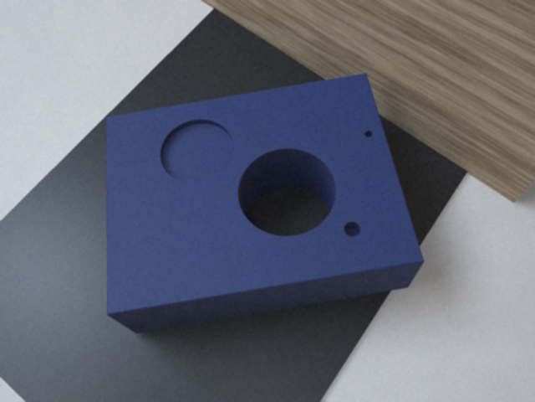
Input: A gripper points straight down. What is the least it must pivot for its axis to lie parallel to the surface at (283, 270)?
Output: 90 degrees
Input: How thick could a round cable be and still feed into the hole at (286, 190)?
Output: 2.0 in
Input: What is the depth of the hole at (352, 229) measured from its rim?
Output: 0.3 in
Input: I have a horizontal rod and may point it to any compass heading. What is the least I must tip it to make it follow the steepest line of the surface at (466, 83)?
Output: 90 degrees
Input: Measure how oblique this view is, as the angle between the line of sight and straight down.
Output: 26 degrees
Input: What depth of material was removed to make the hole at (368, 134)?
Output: 0.2 in
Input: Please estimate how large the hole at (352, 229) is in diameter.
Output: 0.3 in
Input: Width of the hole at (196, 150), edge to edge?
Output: 1.6 in
